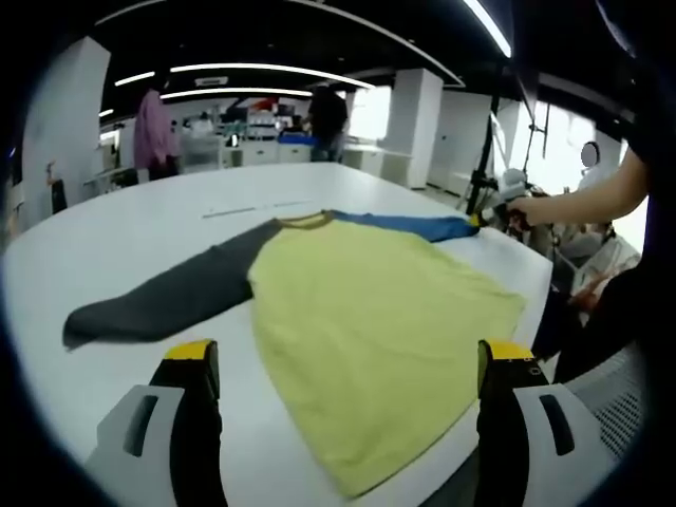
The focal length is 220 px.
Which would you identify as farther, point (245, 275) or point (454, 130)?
point (454, 130)

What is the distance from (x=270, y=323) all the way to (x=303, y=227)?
0.771 ft

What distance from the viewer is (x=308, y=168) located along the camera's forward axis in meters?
0.973

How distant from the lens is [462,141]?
3.986m

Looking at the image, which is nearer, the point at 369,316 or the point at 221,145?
the point at 369,316

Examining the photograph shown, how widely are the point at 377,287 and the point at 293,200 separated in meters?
0.375

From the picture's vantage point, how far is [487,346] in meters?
0.085

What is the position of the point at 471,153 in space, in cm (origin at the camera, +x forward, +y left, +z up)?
(390.2, -261.6, 198.6)

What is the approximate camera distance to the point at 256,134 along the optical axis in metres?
4.827

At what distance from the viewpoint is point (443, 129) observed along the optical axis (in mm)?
4242

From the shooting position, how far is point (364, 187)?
0.764 meters

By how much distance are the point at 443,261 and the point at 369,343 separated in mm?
235

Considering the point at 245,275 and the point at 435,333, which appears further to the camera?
the point at 245,275

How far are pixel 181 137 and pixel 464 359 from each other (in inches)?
96.14

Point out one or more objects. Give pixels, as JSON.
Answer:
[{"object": "white table", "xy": [127, 227]}]

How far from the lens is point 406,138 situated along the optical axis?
12.976 feet

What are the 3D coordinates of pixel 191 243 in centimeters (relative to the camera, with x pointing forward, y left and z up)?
(32.3, 27.3, 0.8)

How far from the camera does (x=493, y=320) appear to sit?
0.248 metres
